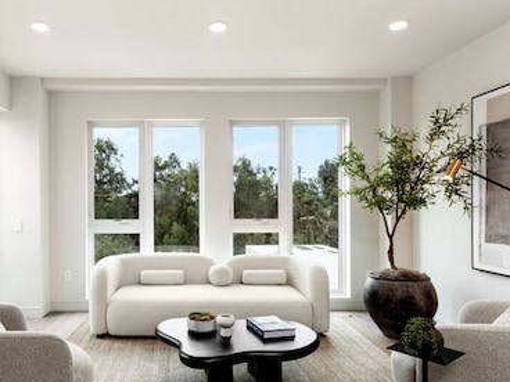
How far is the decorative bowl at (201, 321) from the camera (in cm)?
288.9
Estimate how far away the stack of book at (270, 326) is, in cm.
284.0
